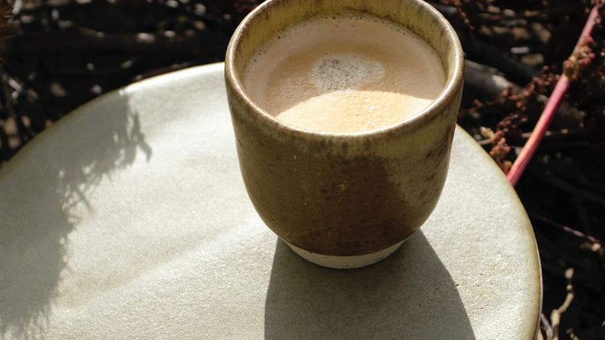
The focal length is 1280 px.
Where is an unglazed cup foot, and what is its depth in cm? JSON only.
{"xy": [346, 257], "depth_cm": 46.9}
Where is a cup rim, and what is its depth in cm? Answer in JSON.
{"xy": [358, 135], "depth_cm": 40.9}
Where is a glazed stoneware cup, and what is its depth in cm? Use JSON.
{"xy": [343, 168], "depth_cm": 41.7}
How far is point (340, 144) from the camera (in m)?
0.41
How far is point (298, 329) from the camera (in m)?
0.47
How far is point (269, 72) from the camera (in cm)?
46.1
